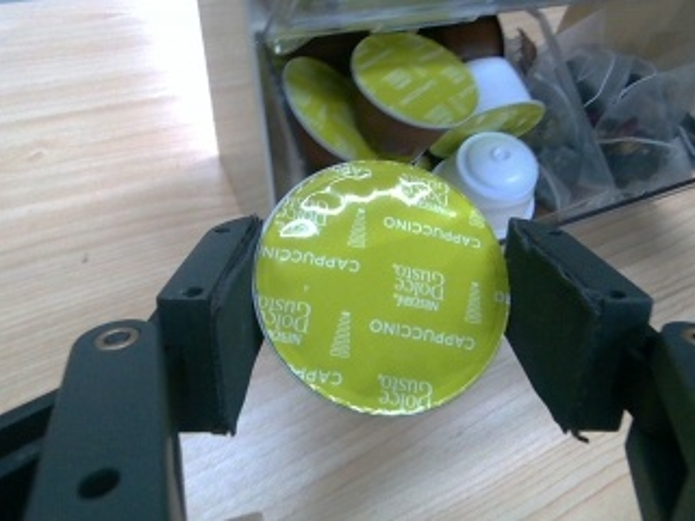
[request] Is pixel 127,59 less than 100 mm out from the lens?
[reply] No.
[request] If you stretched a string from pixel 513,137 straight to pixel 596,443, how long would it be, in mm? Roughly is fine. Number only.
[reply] 143
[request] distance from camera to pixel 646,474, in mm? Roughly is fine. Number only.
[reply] 63
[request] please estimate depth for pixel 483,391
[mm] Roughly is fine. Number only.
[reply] 219
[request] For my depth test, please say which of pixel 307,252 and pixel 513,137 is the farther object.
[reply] pixel 513,137
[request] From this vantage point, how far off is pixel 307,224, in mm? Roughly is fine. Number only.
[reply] 87
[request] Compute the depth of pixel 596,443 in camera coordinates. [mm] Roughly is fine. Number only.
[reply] 209
